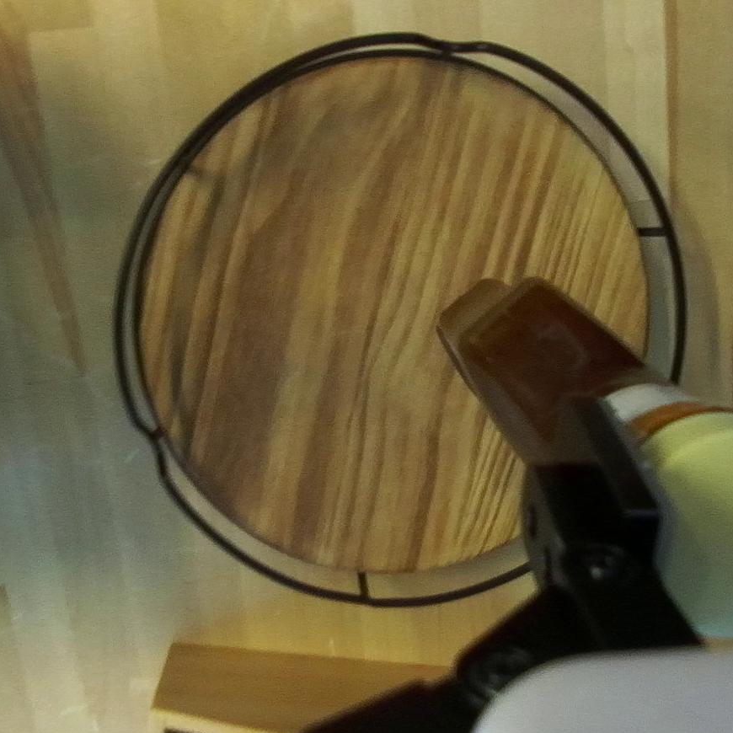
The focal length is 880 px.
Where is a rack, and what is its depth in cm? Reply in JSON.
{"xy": [307, 339], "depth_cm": 39.2}
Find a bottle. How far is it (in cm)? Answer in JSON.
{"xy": [544, 357], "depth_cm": 21.8}
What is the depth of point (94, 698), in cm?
44.4
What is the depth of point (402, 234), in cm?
38.7
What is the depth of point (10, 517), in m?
0.421
